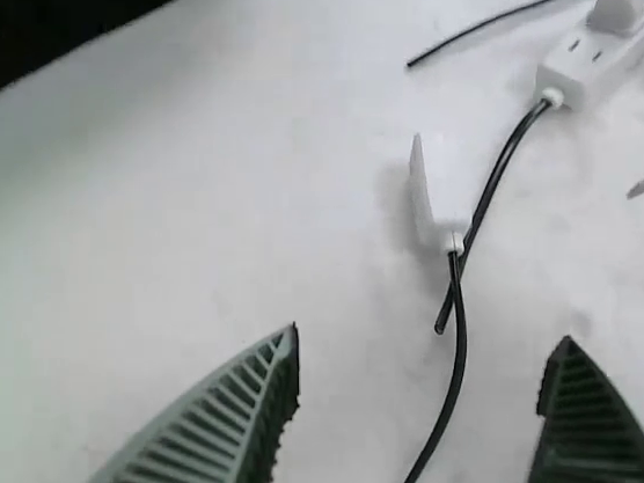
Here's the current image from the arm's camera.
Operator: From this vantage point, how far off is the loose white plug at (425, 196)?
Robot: 22.2 cm.
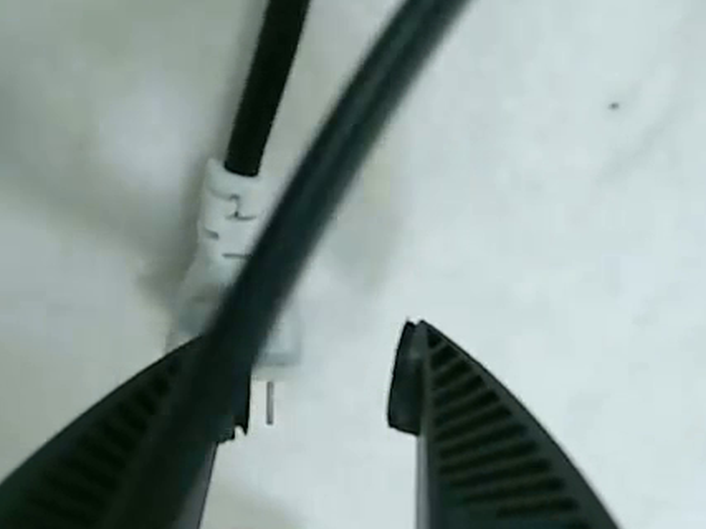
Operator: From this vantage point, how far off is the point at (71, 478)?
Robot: 9.2 cm.
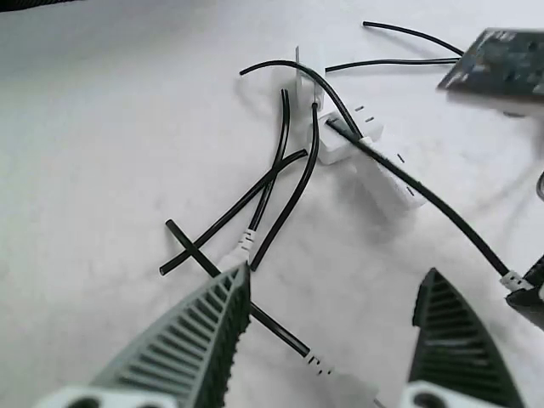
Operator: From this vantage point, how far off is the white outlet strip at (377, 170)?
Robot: 24.4 cm.
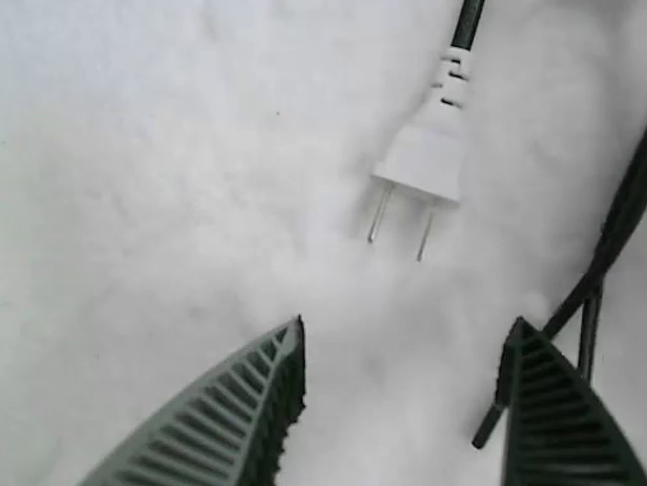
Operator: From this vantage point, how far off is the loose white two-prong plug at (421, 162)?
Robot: 13.1 cm.
